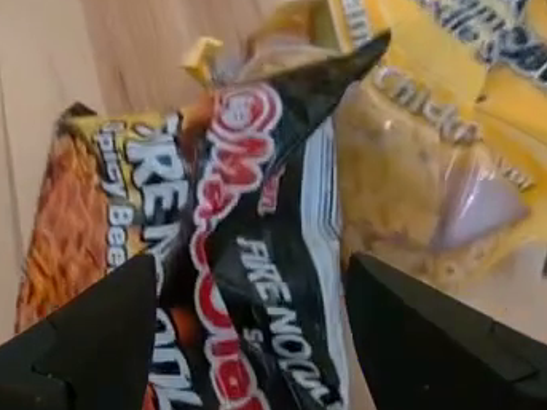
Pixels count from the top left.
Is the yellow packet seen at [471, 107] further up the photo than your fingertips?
Yes.
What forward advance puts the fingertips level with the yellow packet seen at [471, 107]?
Estimated 5.6 centimetres.
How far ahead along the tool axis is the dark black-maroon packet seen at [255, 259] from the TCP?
1.4 centimetres forward.
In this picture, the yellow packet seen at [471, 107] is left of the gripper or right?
For the yellow packet seen at [471, 107], it's right.
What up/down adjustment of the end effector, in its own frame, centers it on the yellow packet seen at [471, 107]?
I'd say 2.5 centimetres up.
